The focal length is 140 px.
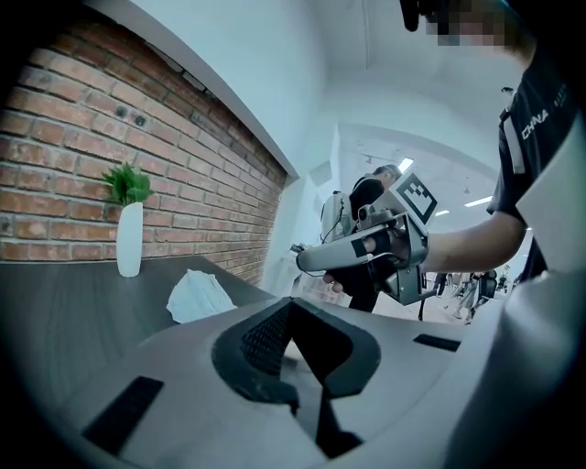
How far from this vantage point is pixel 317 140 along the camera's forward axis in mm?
1123

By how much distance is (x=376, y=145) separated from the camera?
2443 mm

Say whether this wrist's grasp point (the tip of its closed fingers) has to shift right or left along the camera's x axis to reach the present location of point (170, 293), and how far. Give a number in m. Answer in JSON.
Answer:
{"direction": "left", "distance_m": 0.328}

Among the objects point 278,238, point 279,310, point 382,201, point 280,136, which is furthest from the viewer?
point 278,238

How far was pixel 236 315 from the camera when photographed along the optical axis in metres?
0.075

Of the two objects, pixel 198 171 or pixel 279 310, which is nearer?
pixel 279 310

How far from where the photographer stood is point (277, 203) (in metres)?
1.222

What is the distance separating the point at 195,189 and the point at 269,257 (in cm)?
88.3

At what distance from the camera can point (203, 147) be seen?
471mm

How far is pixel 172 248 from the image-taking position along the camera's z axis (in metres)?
0.459

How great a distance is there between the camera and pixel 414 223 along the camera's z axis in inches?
4.50

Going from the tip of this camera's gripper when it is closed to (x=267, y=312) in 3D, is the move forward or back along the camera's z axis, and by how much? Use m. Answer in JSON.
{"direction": "back", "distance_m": 0.029}

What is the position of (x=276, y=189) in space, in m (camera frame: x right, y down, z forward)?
(-0.130, -0.366, 1.139)

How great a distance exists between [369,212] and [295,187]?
1095mm

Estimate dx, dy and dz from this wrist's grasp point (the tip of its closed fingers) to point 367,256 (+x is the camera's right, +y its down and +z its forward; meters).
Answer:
(0.069, -0.029, 0.021)

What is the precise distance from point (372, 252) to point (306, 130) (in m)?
1.287

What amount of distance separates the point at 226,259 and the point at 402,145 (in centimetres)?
197.2

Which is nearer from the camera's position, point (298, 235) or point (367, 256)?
point (367, 256)

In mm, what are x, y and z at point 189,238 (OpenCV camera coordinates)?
(-454, 29, 526)

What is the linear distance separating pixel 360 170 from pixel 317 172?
2823 millimetres

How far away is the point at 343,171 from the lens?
3579 millimetres

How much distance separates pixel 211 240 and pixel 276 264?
0.681 metres

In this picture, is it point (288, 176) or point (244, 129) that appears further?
point (288, 176)

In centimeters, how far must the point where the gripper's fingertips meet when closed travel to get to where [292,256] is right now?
95.8

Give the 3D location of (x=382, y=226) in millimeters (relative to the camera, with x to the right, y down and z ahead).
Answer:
(98, -6, 135)

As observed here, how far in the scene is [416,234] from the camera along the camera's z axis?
114 mm

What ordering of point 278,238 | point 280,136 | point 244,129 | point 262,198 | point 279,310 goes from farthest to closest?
point 278,238 > point 262,198 > point 280,136 > point 244,129 > point 279,310
